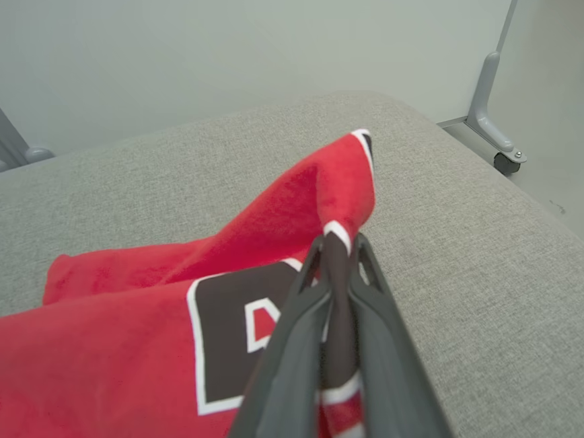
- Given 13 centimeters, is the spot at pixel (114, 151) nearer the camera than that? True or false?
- false
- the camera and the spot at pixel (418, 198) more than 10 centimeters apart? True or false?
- true
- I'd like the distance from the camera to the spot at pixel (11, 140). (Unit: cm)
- 58.0 centimeters
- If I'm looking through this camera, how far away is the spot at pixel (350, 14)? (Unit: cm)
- 59.8 centimeters
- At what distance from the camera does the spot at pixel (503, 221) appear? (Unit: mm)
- 221 millimeters
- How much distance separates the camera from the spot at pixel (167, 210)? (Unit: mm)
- 245 millimeters
